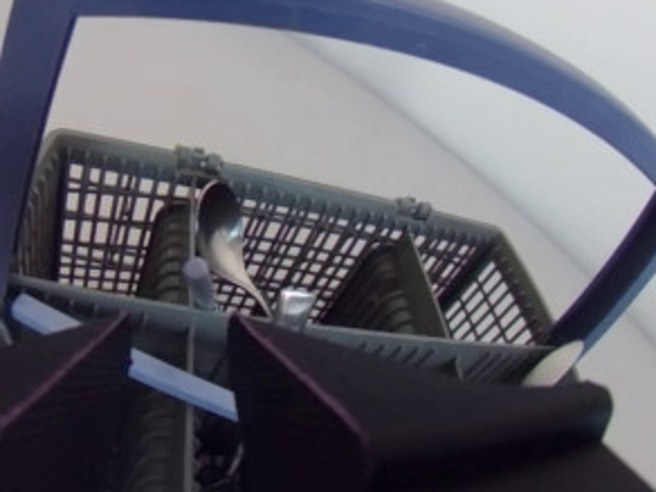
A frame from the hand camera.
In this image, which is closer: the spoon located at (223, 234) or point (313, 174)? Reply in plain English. Measured from the camera, the closer of the spoon located at (223, 234) and point (313, 174) is the spoon located at (223, 234).
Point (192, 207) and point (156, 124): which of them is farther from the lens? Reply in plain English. In this photo, of point (192, 207) and point (156, 124), the more distant one is point (156, 124).
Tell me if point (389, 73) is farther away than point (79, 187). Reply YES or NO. YES.
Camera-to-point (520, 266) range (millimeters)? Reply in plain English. From the viewpoint of this photo, point (520, 266) is 240 mm away.
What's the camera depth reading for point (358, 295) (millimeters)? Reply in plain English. From where the picture was taken, point (358, 295) is about 245 mm away.
